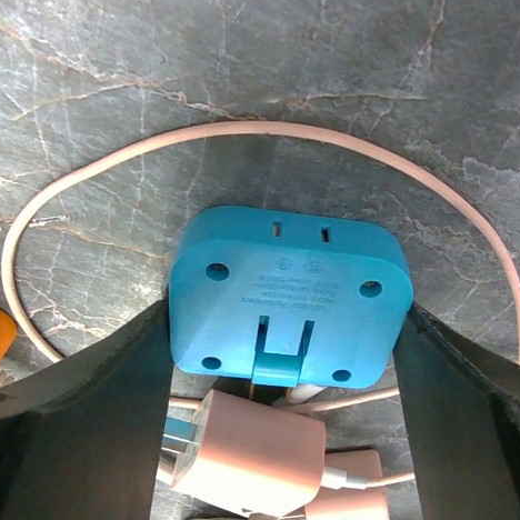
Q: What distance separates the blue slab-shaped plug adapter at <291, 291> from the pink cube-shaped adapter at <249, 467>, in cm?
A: 6.3
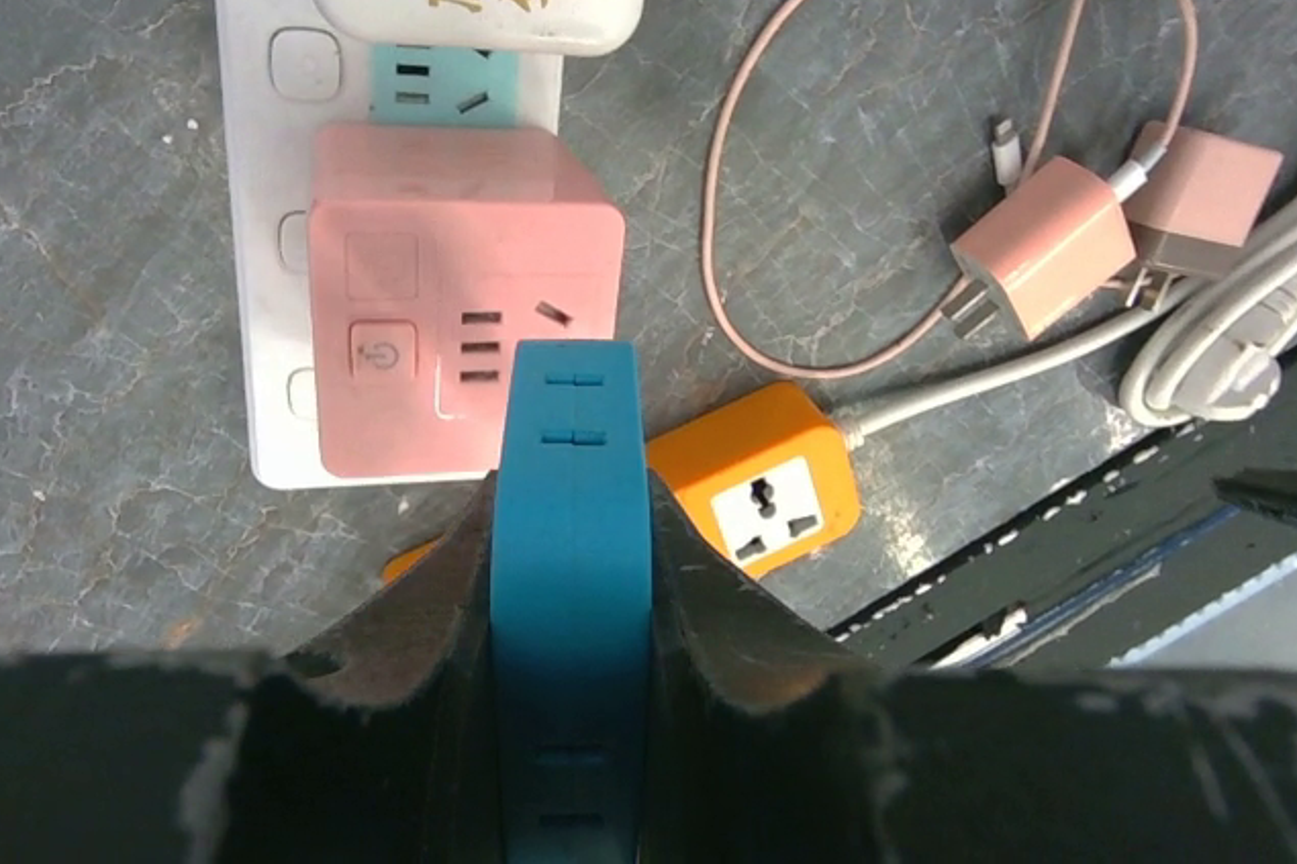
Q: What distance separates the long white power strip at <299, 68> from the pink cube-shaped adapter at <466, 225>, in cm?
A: 6.9
